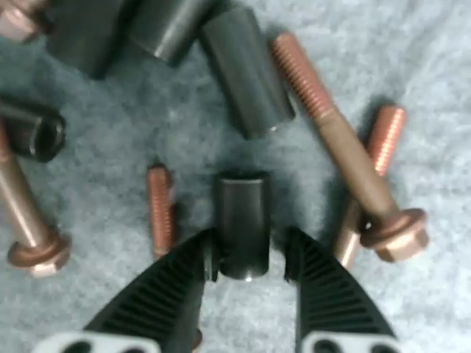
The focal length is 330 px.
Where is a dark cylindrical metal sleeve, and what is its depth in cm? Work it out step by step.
Position in the image: (243, 195)
Endpoints: (243, 175), (243, 279)
Size in the image = 279 − 175 = 104 px
Actual size ≈ 3.6 cm
Depth = focal length × actual size ÷ size in the image = 330 × 3.6 ÷ 104 = 11.4 cm
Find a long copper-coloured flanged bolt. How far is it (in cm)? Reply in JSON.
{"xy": [398, 237], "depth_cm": 9.3}
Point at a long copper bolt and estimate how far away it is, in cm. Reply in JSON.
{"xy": [386, 130], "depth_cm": 9.5}
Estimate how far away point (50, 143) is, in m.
0.106
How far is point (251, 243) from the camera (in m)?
0.109
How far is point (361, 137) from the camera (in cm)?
10.1
